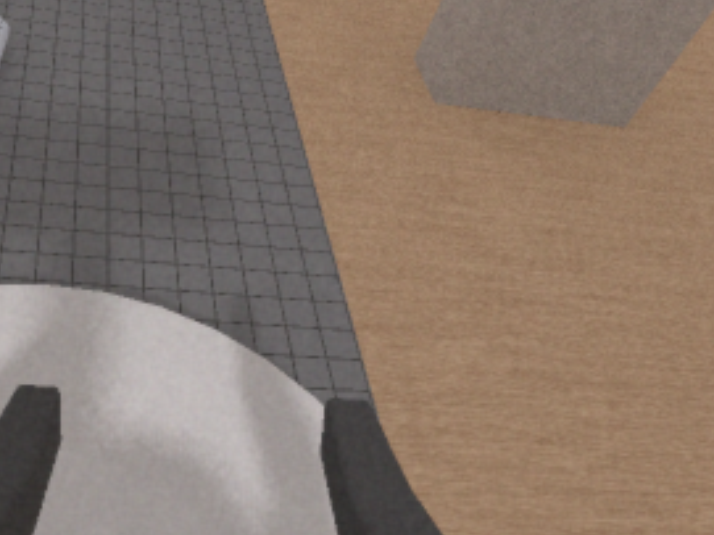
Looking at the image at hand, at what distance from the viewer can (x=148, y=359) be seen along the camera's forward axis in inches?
8.57

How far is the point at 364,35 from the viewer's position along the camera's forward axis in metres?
2.30

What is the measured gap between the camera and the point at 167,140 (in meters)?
0.31

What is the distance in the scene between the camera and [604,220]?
80.37 inches

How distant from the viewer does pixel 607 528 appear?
1.42m
